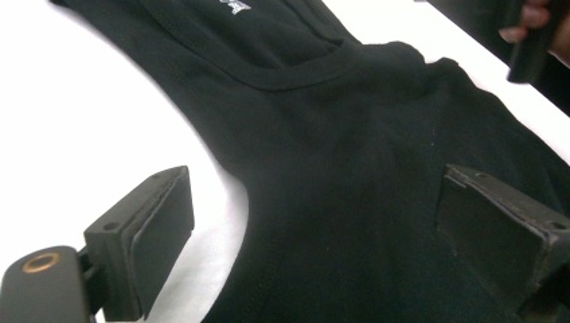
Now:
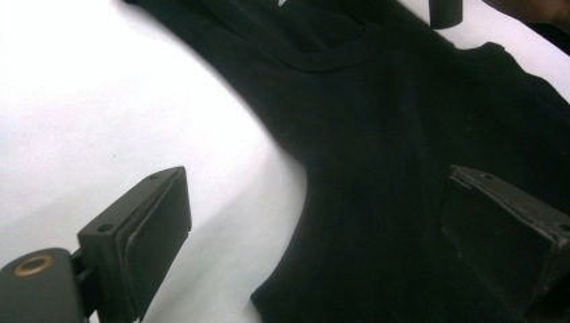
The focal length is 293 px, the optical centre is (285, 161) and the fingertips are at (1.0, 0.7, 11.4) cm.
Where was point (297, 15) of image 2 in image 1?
[253, 26]
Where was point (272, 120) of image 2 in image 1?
[215, 140]
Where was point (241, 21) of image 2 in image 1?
[187, 28]
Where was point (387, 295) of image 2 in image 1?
out of view
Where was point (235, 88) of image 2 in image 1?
[175, 102]
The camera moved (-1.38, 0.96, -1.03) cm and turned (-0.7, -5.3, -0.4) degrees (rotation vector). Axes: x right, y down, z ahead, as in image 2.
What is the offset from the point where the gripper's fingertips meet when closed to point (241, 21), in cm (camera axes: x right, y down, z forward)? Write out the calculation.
In image 1: (187, 28)
Lens distortion: small
With the camera's turn undone = (187, 28) rotated by (0.7, 5.3, 0.4) degrees = (217, 27)
Shift in x = 217 - 241 = -24 px
Pixels from centre = 217 - 285 = -68 px
Depth = (focal length · move right - pixels from centre · move ahead) / shift = (293 · (-1.38) - (-68) · (-1.03)) / (-24) = (-404.34 - 70.04) / (-24) = -474.38 / (-24) = 19.8 cm
Right of the camera = (x - centre x) · depth / focal length = (241 - 285) · 19.8 / 293 = -3.0 cm
Down from the camera = (y - centre y) · depth / focal length = (21 - 161) · 19.8 / 293 = -9.5 cm
Offset = (right, down, depth) - fingertips = (-3.0, -9.5, 19.8) - (1.0, 0.7, 11.4) = (-4.0, -10.2, 8.4) cm
If I closed now, would that point be between the fingertips? no
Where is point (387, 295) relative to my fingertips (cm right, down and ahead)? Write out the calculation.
In image 1: out of view, so can't triangulate
Depth by eye ≈ 12.9 cm
Right of the camera = (x - centre x) · depth / focal length = (387 - 285) · 12.9 / 293 = 4.5 cm
Down from the camera = (y - centre y) · depth / focal length = (295 - 161) · 12.9 / 293 = 5.9 cm
Offset = (right, down, depth) - fingertips = (4.5, 5.9, 12.9) - (1.0, 0.7, 11.4) = (3.5, 5.2, 1.5) cm
If I closed now, would that point be between the fingertips? no
